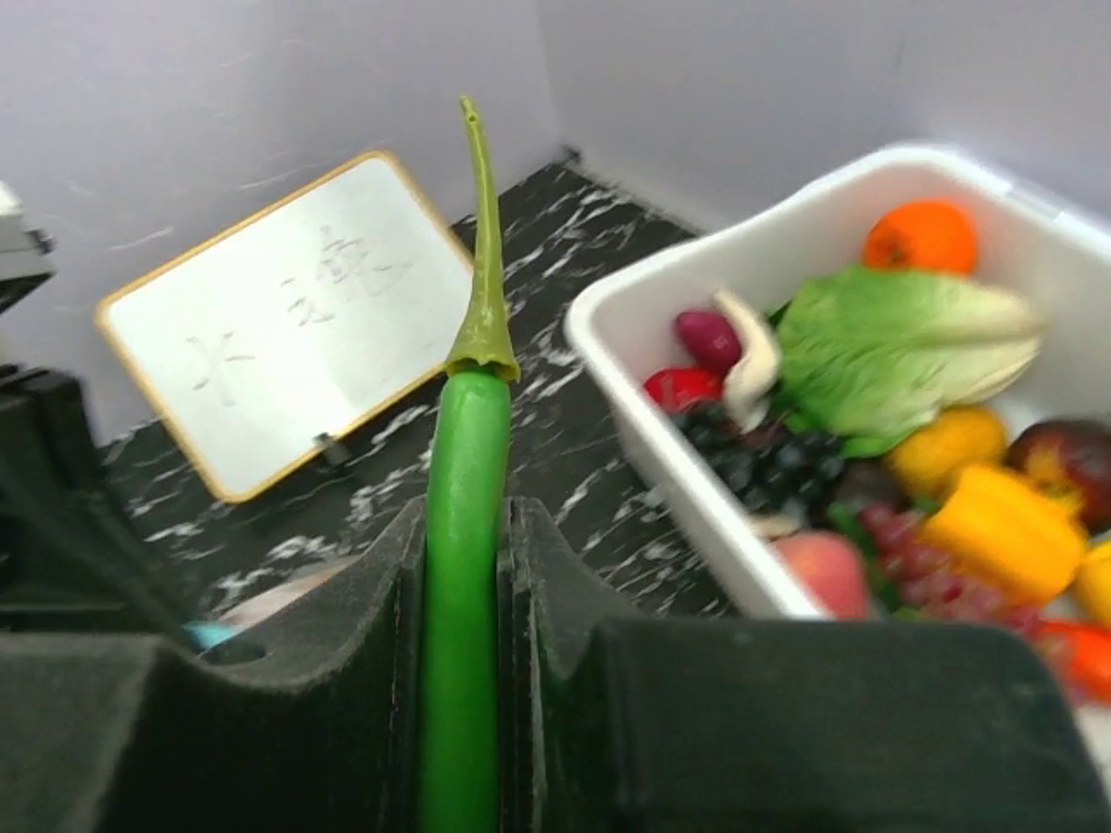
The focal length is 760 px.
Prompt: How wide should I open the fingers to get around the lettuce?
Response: 10.4 cm wide.

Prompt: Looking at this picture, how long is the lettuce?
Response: Estimated 15.3 cm.

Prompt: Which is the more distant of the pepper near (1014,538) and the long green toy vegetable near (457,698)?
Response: The pepper sits farther back.

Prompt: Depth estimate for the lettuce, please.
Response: I'd say 48.9 cm.

